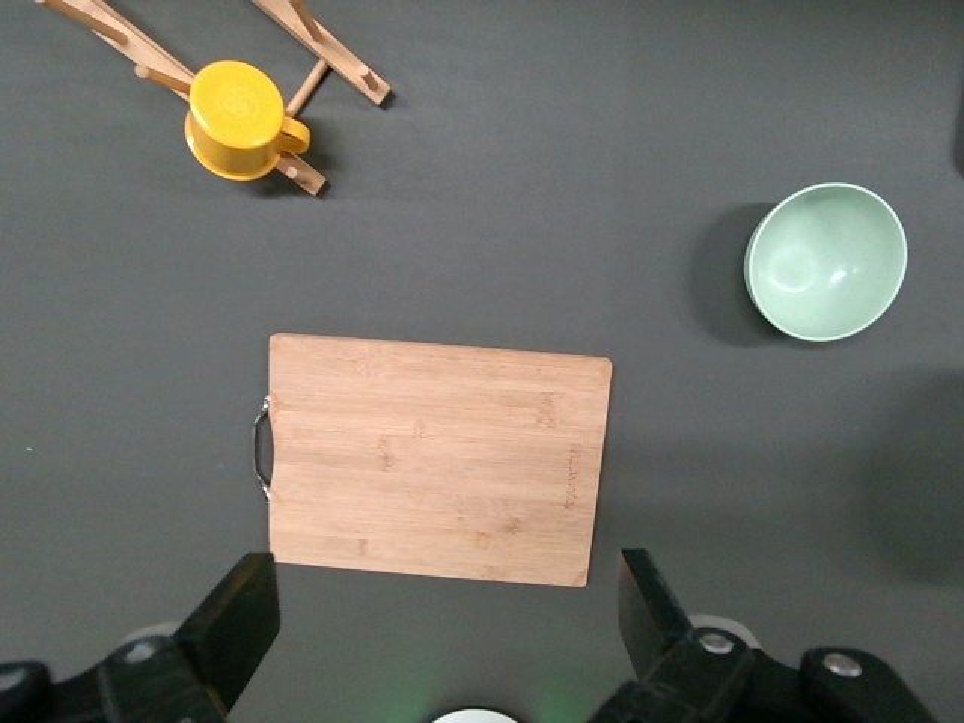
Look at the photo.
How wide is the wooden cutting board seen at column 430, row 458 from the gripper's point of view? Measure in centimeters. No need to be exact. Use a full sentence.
Width-wise, the wooden cutting board seen at column 430, row 458 comes in at 32 centimeters.
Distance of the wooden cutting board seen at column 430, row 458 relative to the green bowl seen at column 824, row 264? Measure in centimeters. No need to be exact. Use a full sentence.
The 3D distance between the green bowl seen at column 824, row 264 and the wooden cutting board seen at column 430, row 458 comes to 42 centimeters.
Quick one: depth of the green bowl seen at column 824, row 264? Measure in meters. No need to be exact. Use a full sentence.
From the lens, the green bowl seen at column 824, row 264 is about 0.54 meters away.
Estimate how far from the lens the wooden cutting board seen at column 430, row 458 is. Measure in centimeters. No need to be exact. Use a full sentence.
The camera is separated from the wooden cutting board seen at column 430, row 458 by 58 centimeters.
